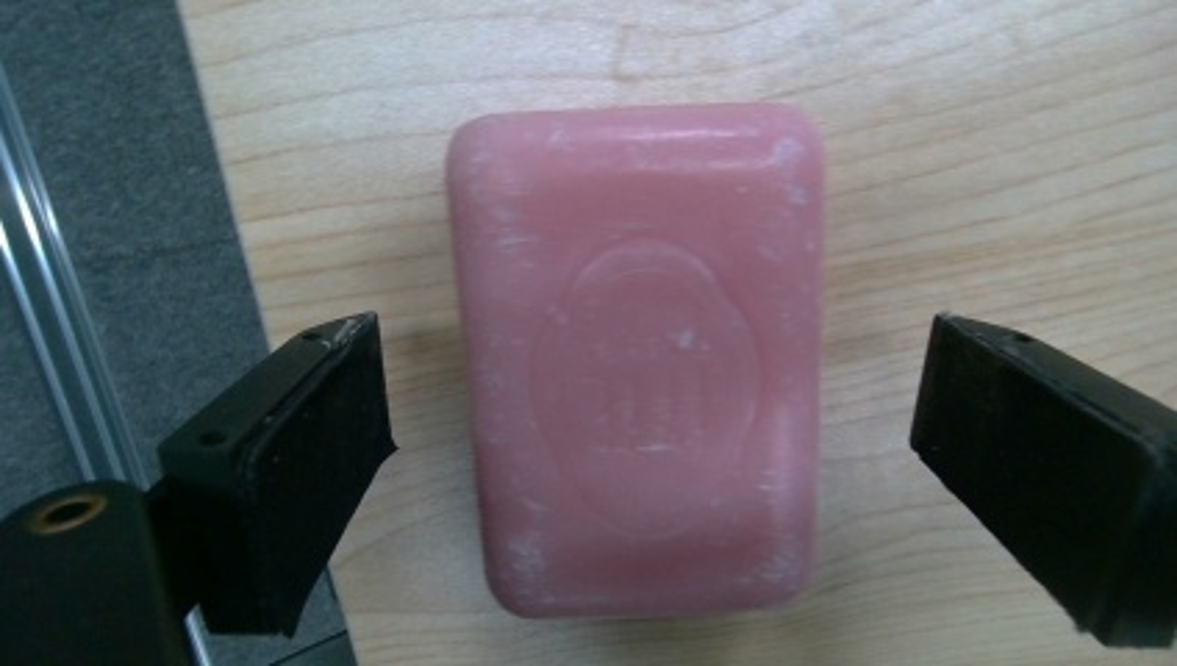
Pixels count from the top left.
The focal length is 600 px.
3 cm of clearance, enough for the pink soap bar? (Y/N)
N.

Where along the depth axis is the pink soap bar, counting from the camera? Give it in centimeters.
The pink soap bar sits about 7.8 cm away.

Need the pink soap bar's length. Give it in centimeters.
Best guess, 7.2 cm.

